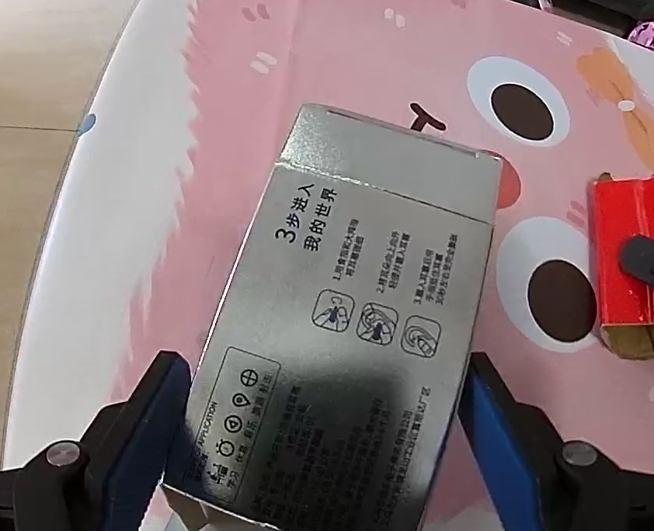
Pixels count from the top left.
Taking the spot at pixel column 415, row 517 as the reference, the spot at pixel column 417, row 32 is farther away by 20.1 centimetres.
